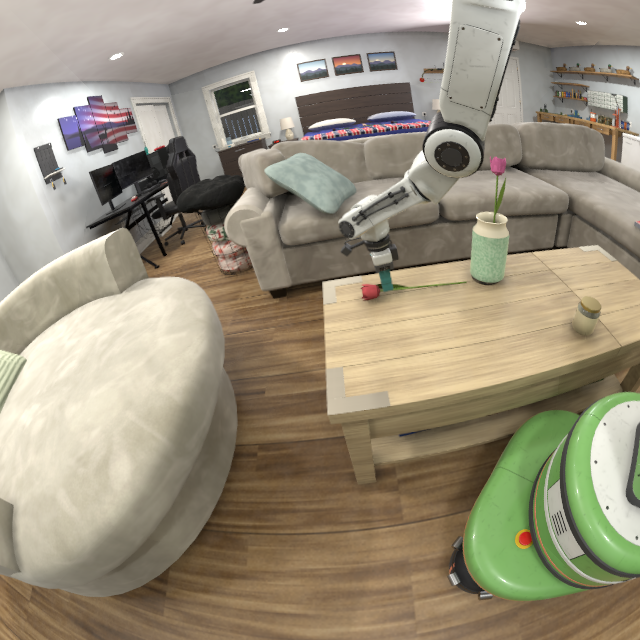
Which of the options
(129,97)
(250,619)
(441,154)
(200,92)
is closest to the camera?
(441,154)

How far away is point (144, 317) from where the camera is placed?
3.169 feet

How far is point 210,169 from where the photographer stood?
5.223 meters

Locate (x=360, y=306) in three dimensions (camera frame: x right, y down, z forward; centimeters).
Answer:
(11.6, -3.9, 87.7)

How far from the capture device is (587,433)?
38.4 cm

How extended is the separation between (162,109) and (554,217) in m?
5.846

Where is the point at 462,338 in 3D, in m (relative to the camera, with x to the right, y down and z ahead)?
(0.348, 0.045, 0.697)

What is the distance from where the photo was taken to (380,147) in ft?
5.602

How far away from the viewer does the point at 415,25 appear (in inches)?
126.05

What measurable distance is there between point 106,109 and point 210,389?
13.474 ft

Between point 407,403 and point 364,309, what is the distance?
13.30 inches

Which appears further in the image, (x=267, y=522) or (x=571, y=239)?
(x=571, y=239)

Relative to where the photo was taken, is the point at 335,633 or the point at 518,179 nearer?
the point at 335,633

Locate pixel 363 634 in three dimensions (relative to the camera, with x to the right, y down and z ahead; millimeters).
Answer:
(117, 847, 512)

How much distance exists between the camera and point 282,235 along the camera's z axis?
61.28 inches

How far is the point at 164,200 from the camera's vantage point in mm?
3729

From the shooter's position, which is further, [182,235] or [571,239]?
[182,235]

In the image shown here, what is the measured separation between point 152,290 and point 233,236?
22.78 inches

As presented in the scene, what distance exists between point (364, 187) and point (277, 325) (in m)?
0.978

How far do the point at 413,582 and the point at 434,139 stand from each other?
40.55 inches

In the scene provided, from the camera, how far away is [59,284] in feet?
3.774

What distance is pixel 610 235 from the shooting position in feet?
3.667

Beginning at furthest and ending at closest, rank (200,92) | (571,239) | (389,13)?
(200,92), (389,13), (571,239)
